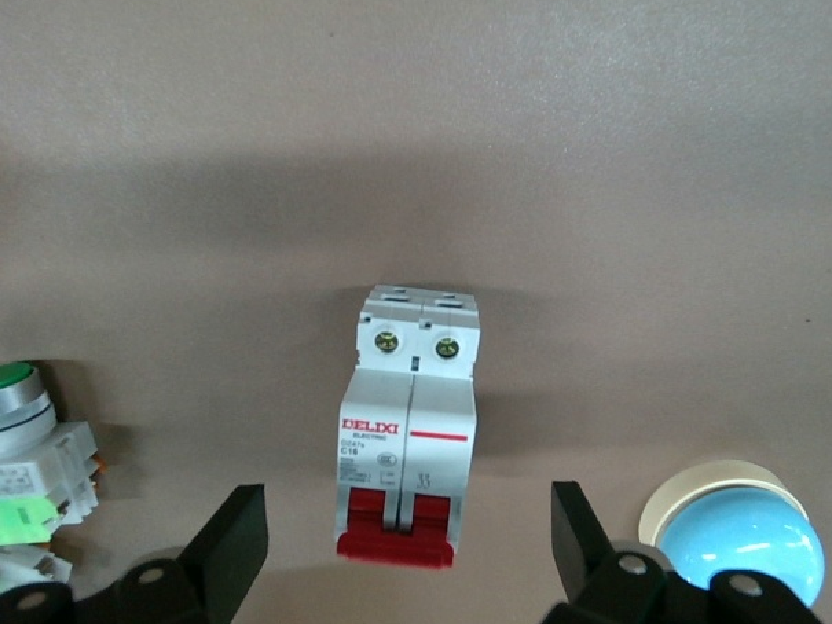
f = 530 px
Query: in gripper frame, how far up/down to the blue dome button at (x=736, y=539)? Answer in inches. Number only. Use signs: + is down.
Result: 1.1
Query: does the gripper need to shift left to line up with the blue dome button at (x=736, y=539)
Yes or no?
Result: No
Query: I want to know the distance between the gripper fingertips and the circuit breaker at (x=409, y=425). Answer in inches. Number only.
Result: 1.4
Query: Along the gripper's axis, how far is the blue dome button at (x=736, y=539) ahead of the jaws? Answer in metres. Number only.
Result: 0.023
